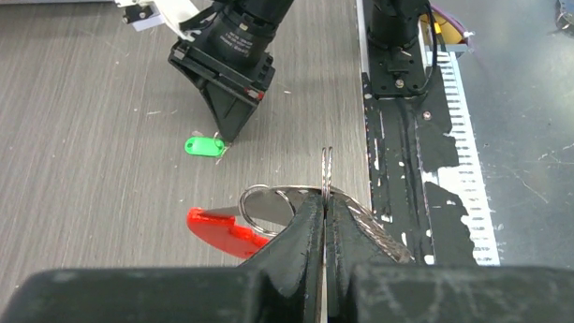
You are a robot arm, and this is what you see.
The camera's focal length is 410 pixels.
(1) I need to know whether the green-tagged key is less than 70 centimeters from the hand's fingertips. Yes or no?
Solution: Yes
